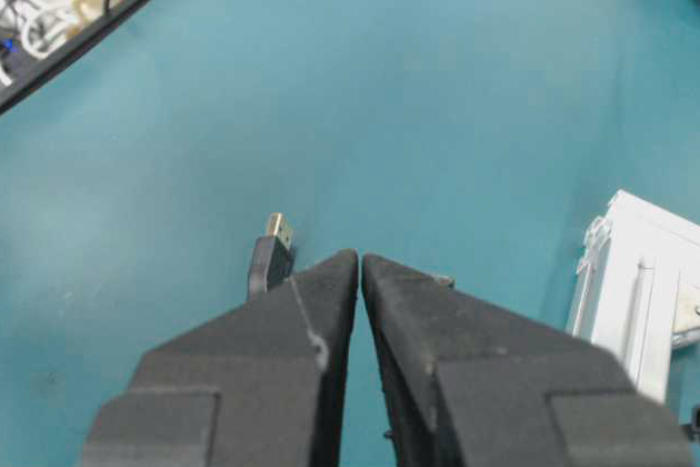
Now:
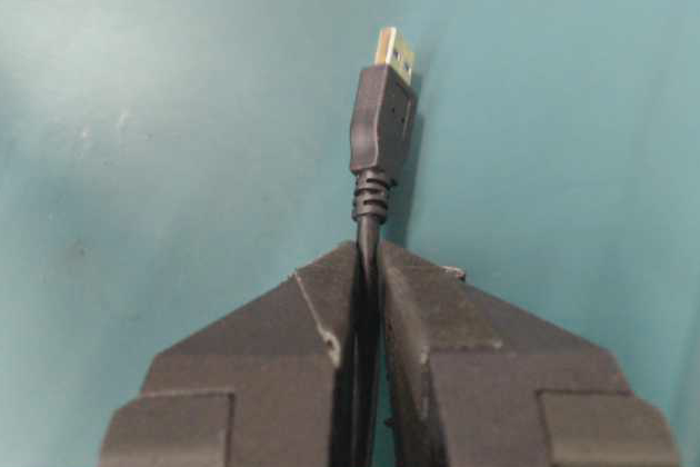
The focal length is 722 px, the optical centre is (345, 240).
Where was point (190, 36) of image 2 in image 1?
[154, 238]
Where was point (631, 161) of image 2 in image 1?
hidden
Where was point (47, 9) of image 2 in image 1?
[52, 208]
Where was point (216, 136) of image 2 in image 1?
[164, 309]
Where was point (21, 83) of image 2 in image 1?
[25, 257]
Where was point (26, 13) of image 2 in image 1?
[36, 210]
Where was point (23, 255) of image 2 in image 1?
[9, 379]
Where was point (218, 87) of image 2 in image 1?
[170, 275]
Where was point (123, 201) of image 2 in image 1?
[90, 348]
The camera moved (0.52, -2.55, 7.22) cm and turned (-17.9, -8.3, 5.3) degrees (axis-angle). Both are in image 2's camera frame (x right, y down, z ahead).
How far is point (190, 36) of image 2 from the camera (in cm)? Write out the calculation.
Same point in image 1: (154, 238)
Lens distortion: small
With the camera's turn undone = (154, 238) rotated by (17.9, 8.3, -5.3) degrees = (247, 22)
Disparity in x = 247 − 190 = 57 px
Pixels from centre = 247 − 345 = -98 px
Depth = (focal length × move right − pixels from centre × move ahead) ÷ disparity = (722 × 0.52 − (-98) × 7.22) ÷ 57 = (375.44 − (-707.56)) ÷ 57 = 1083 ÷ 57 = 19.0 cm
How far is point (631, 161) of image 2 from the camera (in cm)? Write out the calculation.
Same point in image 1: hidden, so can't triangulate
Depth by eye ≈ 18.3 cm
